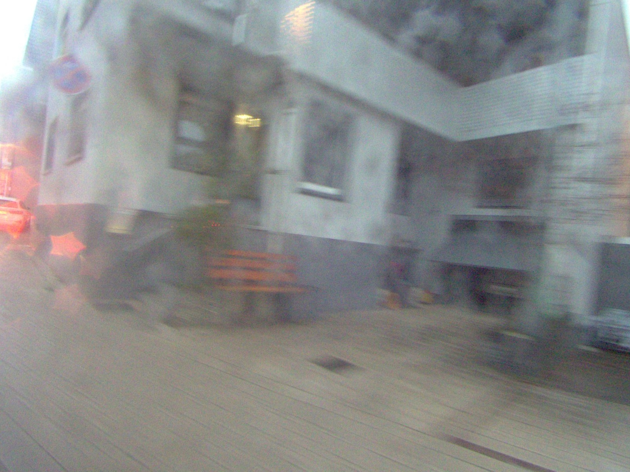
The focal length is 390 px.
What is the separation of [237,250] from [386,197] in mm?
3441

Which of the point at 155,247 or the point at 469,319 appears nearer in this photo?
the point at 155,247

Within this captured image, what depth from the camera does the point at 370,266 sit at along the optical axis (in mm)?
7658

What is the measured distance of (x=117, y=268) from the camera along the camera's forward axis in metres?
6.38

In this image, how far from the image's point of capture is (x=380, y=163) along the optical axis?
7.68 metres

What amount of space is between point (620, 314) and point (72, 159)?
10836 mm

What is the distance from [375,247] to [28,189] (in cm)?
2890

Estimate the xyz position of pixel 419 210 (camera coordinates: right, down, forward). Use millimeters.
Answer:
(2882, -685, 10597)

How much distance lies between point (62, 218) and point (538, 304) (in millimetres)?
8475

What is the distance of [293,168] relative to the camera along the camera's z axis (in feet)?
21.4

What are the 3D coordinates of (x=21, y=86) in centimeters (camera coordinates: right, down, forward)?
(-447, -220, 625)

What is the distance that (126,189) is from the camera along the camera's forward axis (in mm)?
6483

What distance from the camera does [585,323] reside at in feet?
23.5

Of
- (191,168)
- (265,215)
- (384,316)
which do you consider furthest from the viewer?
(384,316)

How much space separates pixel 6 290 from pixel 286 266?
4460 millimetres

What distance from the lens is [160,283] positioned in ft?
21.9

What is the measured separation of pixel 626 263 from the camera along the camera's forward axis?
7185mm

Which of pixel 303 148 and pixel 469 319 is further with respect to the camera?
pixel 469 319

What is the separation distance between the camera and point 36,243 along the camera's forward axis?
443 inches

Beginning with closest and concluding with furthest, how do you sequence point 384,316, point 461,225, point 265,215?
1. point 265,215
2. point 384,316
3. point 461,225

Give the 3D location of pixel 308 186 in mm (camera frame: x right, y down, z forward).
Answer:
(-96, -833, 6859)

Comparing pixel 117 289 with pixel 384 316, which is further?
pixel 384 316

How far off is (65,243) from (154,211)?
2032 mm
